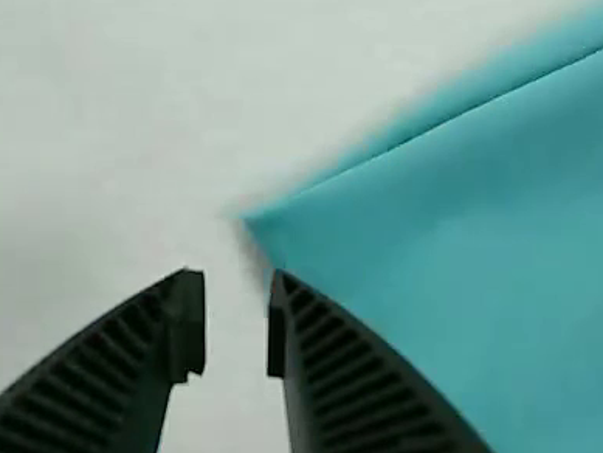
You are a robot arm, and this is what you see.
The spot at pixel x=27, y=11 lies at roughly 217 mm from the camera.
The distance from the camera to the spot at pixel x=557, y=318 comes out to 213 mm.
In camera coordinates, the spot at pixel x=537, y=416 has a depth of 212 mm.
